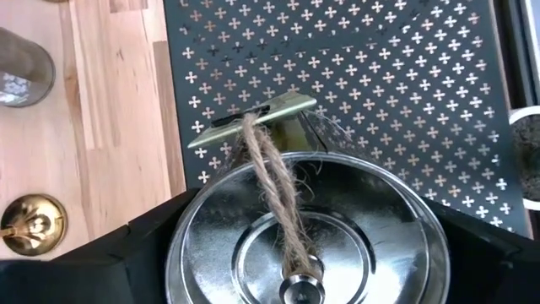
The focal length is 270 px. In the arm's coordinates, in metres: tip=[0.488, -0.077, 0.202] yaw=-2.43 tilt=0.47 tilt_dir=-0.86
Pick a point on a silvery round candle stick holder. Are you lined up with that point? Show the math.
Silvery round candle stick holder: at (216, 245)
Going straight down, the gripper lands at: (301, 198)
Offset right in the image ≈ -0.027 m
Offset up in the image ≈ -0.012 m
Image right, in the arm's axes = (cos(yaw), sin(yaw)) = (cos(-2.43), sin(-2.43)) = (-0.757, -0.653)
Image up, in the arm's axes = (-sin(yaw), cos(yaw)) = (0.653, -0.757)
Move = offset right × image right + offset up × image up = -0.027 × (-0.757, -0.653) + (-0.012) × (0.653, -0.757) = (0.013, 0.027) m
Target = tip + move = (0.488, -0.077) + (0.013, 0.027) = (0.501, -0.050) m
Length of the move = √(0.013² + 0.027²) = 0.030 m
Lined up (within 0.02 m)? 0.030 ≥ 0.02, so no
